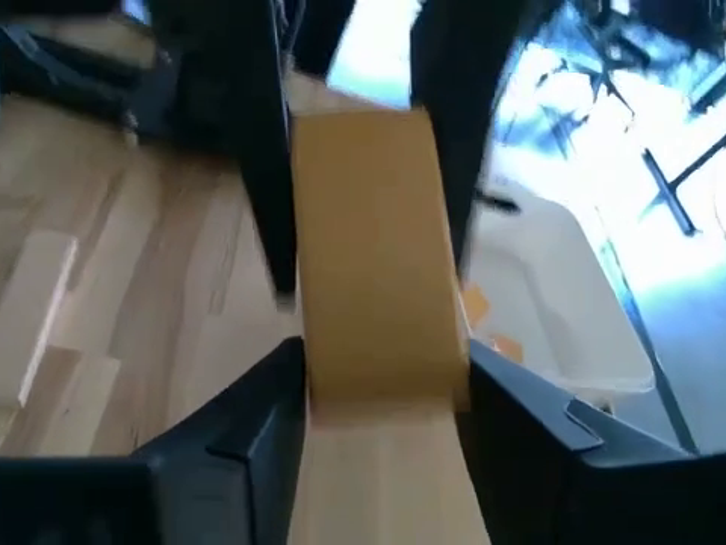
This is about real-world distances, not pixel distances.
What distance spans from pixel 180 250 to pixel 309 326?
0.312 metres

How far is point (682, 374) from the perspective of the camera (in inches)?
76.65

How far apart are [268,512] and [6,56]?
17.98 inches

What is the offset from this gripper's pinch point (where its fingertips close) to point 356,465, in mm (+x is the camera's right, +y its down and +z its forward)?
(-9, 109, 215)

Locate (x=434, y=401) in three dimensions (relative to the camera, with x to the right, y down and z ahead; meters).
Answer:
(0.013, 0.023, 0.088)

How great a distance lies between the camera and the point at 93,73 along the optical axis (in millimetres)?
421

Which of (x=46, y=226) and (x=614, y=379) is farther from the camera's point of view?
(x=614, y=379)

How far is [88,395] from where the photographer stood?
0.284m

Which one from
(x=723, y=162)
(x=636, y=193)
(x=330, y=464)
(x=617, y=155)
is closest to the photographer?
(x=330, y=464)

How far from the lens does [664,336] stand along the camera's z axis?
205.9 cm

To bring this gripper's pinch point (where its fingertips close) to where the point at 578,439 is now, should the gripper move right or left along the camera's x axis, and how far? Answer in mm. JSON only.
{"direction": "right", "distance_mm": 23}

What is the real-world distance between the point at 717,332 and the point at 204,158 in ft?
8.140

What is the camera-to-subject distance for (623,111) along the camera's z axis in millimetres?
3352

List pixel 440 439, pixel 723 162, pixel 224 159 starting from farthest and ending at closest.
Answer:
pixel 723 162 → pixel 224 159 → pixel 440 439

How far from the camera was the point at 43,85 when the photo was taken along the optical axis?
39.4 cm

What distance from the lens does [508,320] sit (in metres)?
0.465

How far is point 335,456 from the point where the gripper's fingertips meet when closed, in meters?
0.237

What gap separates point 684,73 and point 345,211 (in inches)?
156.28

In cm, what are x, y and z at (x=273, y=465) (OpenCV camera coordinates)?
(-1.3, 2.8, 7.2)

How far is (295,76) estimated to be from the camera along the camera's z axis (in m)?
0.577

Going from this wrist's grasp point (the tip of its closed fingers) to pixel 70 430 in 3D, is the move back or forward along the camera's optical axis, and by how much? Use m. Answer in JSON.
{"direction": "forward", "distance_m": 0.159}

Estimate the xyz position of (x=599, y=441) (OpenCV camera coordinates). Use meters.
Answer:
(0.030, 0.021, 0.064)

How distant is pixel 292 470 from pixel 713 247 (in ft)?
10.632

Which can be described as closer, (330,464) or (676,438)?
(330,464)

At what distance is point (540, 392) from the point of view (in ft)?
0.260

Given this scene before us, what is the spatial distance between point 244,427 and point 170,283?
1.022ft

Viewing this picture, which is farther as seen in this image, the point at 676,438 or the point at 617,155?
the point at 617,155
